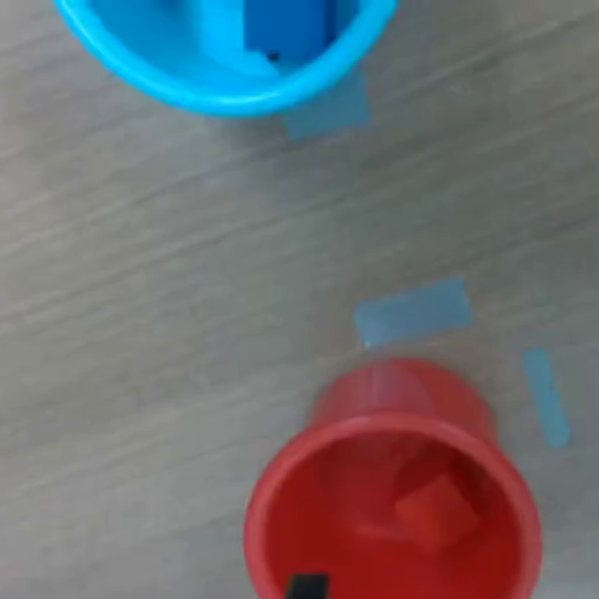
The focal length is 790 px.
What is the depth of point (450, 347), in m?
0.312
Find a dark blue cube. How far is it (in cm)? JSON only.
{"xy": [289, 24], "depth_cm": 25.0}
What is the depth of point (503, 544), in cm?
27.6
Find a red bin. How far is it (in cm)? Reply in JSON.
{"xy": [393, 523], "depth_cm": 32.9}
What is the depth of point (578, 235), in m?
0.296
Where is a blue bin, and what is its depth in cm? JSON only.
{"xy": [227, 59], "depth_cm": 27.4}
